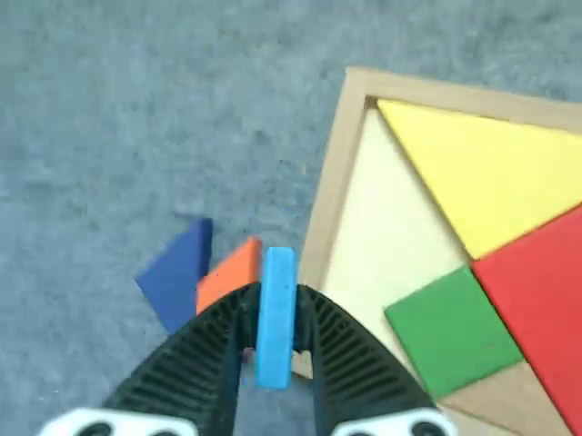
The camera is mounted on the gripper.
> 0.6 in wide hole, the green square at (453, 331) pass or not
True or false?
False
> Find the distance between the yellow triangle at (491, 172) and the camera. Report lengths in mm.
The camera is 147 mm from the yellow triangle at (491, 172).
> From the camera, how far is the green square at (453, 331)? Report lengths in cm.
The camera is 14.9 cm from the green square at (453, 331).
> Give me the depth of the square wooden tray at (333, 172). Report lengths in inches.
Looks like 6.6 in.
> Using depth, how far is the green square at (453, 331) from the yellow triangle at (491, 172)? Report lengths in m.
I'd say 0.059 m.
